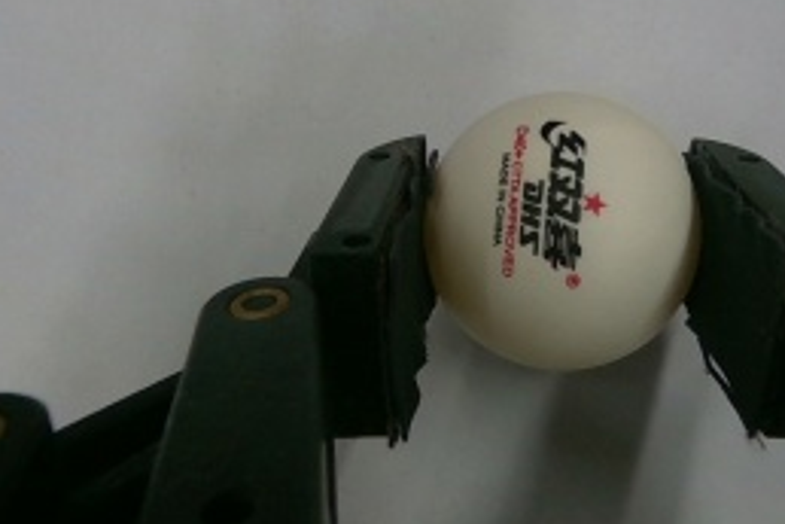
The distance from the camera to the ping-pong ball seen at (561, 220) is 69 mm.
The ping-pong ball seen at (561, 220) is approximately 32 mm in width.
